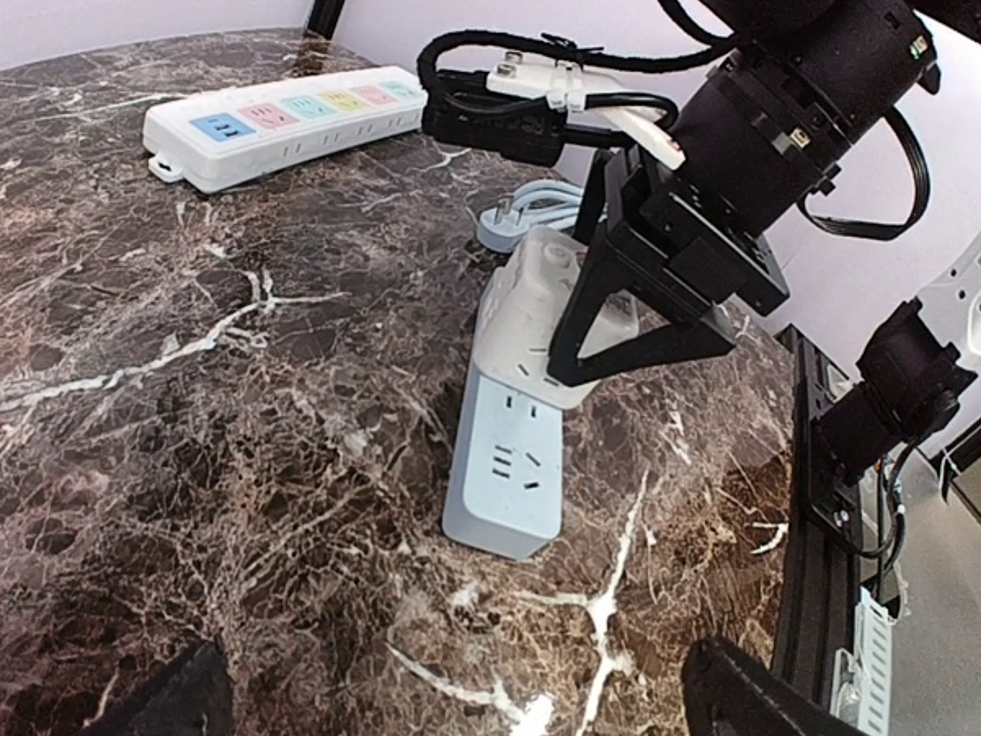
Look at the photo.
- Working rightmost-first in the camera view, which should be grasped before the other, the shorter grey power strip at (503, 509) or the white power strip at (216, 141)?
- The shorter grey power strip
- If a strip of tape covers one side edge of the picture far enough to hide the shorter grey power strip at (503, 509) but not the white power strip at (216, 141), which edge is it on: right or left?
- Right
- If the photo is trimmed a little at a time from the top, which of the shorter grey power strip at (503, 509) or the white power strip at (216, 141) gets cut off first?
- The white power strip
